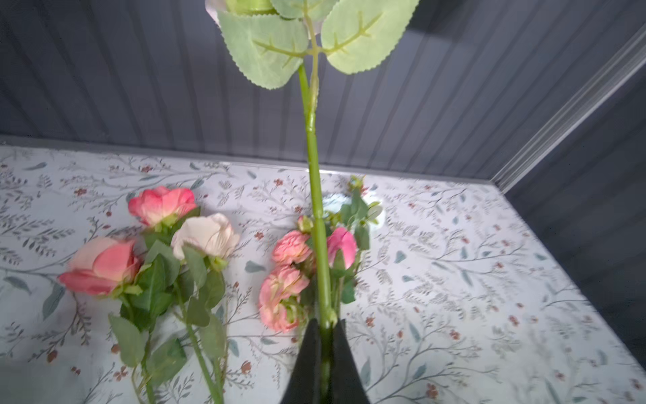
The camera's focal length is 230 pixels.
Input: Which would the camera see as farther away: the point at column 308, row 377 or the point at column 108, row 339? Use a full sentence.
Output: Between the point at column 308, row 377 and the point at column 108, row 339, the one lying at greater depth is the point at column 108, row 339.
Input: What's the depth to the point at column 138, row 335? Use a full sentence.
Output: The distance from the camera to the point at column 138, row 335 is 24.1cm.
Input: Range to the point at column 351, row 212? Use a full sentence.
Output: The z-distance from the camera to the point at column 351, row 212 is 36.0cm.
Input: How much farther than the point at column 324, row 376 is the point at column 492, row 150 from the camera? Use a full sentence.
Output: Along the optical axis, the point at column 492, row 150 is offset behind the point at column 324, row 376 by 53.7cm.
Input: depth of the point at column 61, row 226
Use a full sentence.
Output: From where the picture was taken, the point at column 61, row 226 is about 32.3cm away.
